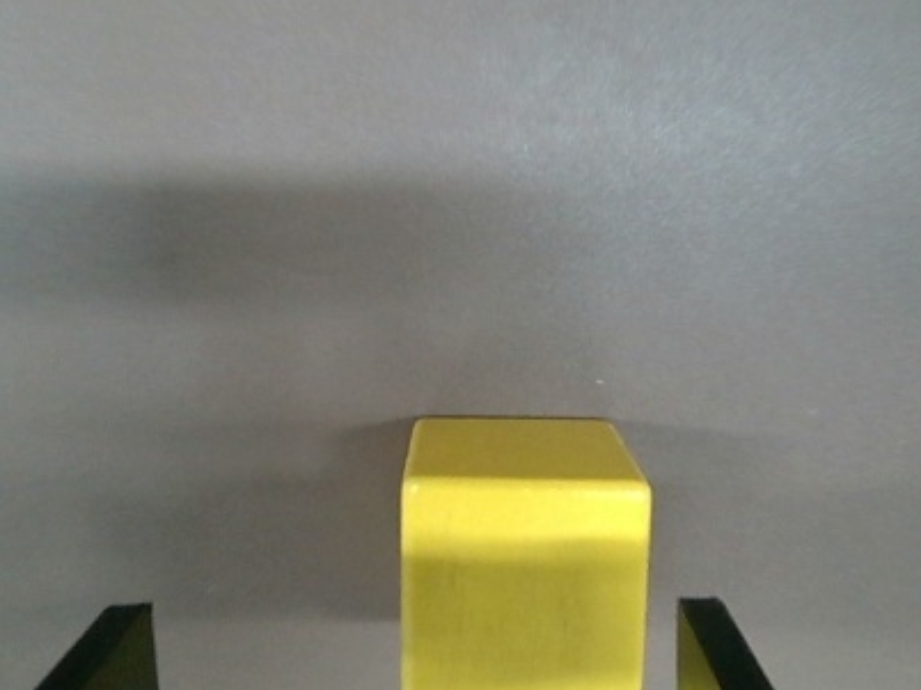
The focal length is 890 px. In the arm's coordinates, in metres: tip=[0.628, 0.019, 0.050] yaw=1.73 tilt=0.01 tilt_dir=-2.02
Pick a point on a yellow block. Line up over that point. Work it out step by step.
Yellow block: pixel (528, 514)
Going straight down, the gripper lands at: (420, 594)
Gap right in the image ≈ 0.022 m
Gap up in the image ≈ 0.016 m
Image right, in the arm's axes = (cos(yaw), sin(yaw)) = (cos(1.73), sin(1.73)) = (-0.159, 0.987)
Image up, in the arm's axes = (-sin(yaw), cos(yaw)) = (-0.987, -0.159)
Move = gap right × image right + gap up × image up = 0.022 × (-0.159, 0.987) + 0.016 × (-0.987, -0.159) = (-0.019, 0.019) m
New position = tip + move = (0.628, 0.019) + (-0.019, 0.019) = (0.609, 0.038) m
Length of the move = √((-0.019)² + 0.019²) = 0.027 m
Lined up before the move (within 0.02 m)? 0.027 ≥ 0.02, so no
